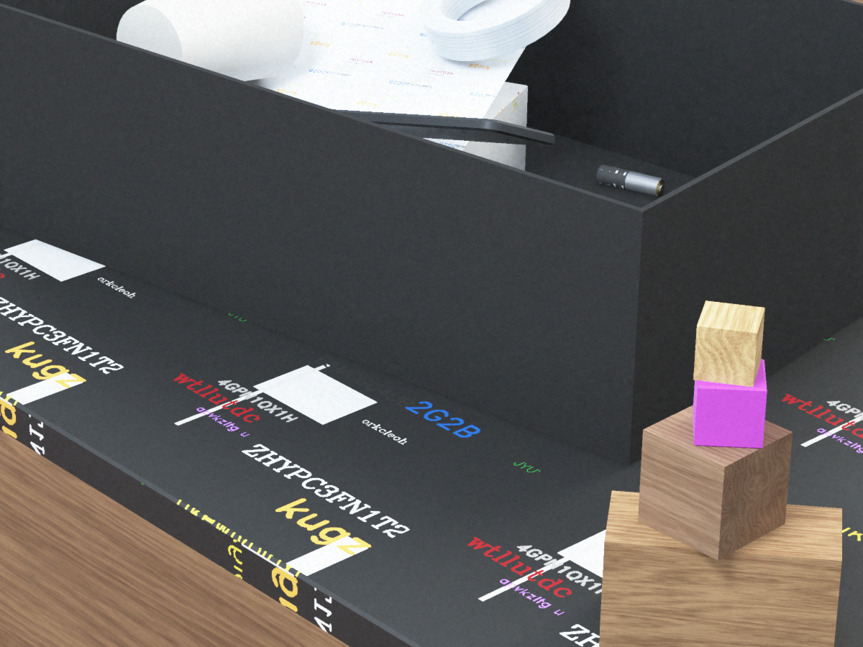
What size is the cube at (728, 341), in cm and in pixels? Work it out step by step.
True size ≈ 4.3 cm
Edges: (724, 383), (733, 304)
Apparent size = √((733 - 724)² + (383 - 304)²) = 80 px
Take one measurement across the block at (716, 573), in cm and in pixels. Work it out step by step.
True size ≈ 12.7 cm
Edges: (602, 568), (839, 580)
Apparent size = √((839 - 602)² + (580 - 568)²) = 237 px
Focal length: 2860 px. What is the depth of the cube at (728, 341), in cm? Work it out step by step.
Distance from the camera = focal length · true size / apparent size = 2860 · 4.3 / 80 = 153.7 cm
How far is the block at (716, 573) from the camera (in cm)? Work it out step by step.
Distance from the camera = focal length · true size / apparent size = 2860 · 12.7 / 237 = 153.3 cm
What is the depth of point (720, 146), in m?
2.127
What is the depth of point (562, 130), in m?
2.219
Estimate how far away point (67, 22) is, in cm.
211.9
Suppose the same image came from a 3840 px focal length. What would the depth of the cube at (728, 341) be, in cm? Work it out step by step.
Distance from the camera = focal length · true size / apparent size = 3840 · 4.3 / 80 = 206.4 cm
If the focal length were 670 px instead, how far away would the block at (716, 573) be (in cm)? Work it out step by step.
Distance from the camera = focal length · true size / apparent size = 670 · 12.7 / 237 = 35.9 cm
